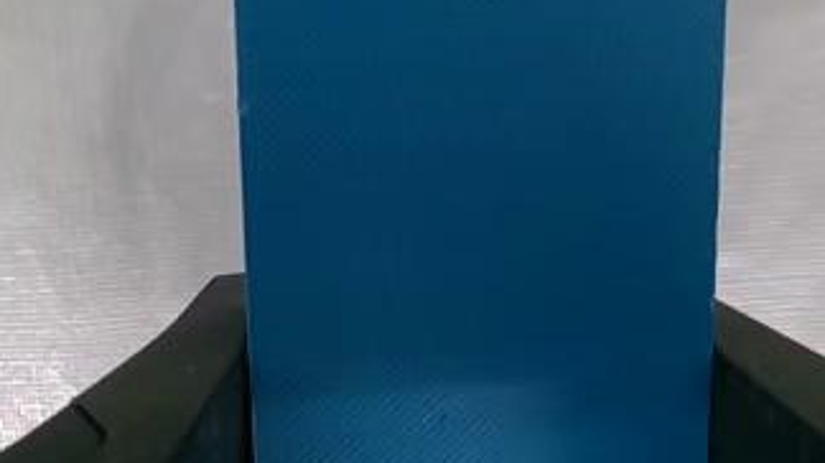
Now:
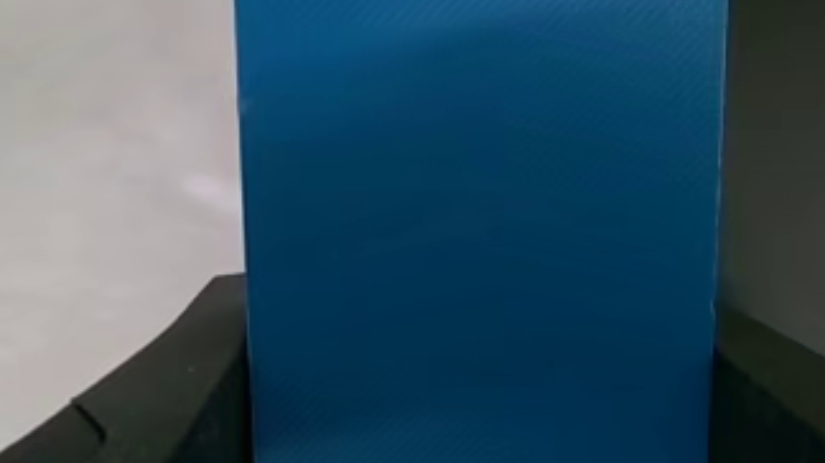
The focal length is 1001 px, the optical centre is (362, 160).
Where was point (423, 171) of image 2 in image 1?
moved
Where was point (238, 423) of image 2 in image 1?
on the gripper
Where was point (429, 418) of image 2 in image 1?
moved
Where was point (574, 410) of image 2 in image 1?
moved
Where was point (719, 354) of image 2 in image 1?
on the gripper
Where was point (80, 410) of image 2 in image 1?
on the gripper
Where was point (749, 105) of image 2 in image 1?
out of view
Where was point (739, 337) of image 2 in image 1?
on the gripper
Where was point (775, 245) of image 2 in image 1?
out of view
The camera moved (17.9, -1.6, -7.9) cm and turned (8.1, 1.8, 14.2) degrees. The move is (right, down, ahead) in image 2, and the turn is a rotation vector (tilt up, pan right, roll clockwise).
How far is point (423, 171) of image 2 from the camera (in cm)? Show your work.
In image 1: it moved, so can't triangulate
Depth: about 8.1 cm
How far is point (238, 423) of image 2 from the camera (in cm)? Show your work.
In image 1: it moves with the camera, so can't triangulate
Depth: about 8.2 cm
